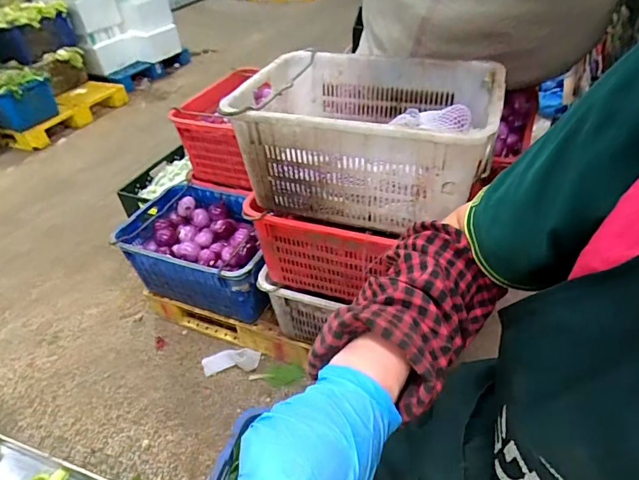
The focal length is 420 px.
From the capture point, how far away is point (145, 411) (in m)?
1.45

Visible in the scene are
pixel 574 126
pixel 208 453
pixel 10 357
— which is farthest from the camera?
pixel 10 357

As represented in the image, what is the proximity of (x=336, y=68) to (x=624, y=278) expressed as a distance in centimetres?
104.4

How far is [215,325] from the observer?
166.7 cm

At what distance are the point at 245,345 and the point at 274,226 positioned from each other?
711mm

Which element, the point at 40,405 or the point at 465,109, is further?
the point at 40,405

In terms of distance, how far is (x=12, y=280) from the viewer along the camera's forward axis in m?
2.03

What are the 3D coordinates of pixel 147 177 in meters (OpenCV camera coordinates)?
(-0.888, -0.325, 2.157)

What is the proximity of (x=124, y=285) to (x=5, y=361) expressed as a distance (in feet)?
1.69

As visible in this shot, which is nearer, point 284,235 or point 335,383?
point 335,383

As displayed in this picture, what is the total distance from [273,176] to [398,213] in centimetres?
31.0

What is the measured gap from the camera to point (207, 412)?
143.5 centimetres

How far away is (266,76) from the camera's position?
111.5 centimetres

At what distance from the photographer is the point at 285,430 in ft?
0.80

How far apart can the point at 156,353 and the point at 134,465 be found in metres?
0.41

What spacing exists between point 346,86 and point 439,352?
1.06 metres

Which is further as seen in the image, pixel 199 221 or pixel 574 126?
pixel 199 221

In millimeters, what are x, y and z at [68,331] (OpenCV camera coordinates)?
(-1048, 384, 1743)

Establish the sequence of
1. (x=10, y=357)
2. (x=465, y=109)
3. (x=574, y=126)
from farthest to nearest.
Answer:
(x=10, y=357) → (x=465, y=109) → (x=574, y=126)

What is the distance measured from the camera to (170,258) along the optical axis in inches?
55.33

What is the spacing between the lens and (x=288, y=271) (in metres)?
1.21

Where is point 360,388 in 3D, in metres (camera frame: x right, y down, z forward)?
(0.026, 0.095, 0.267)

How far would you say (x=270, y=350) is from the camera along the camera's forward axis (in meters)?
1.53
